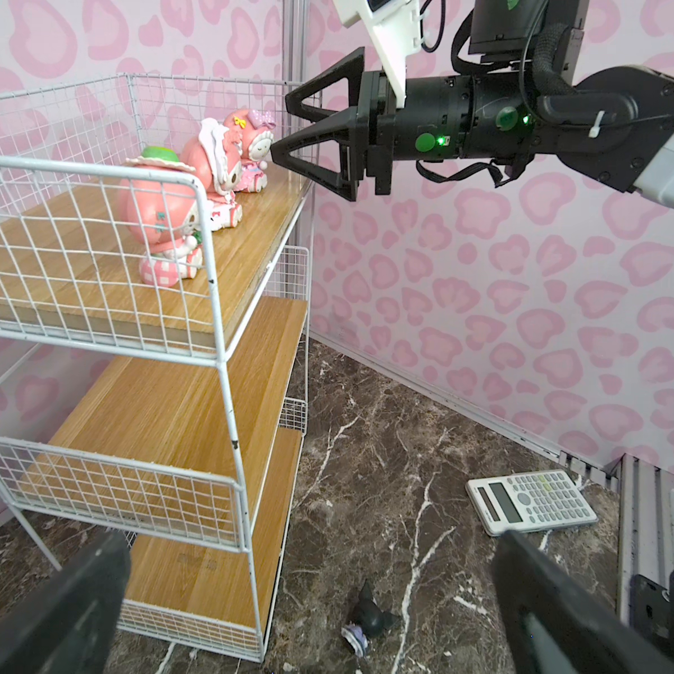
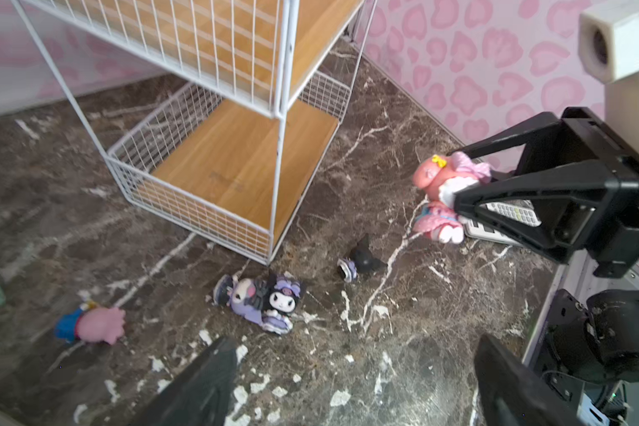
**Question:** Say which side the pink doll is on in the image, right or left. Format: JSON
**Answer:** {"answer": "right"}

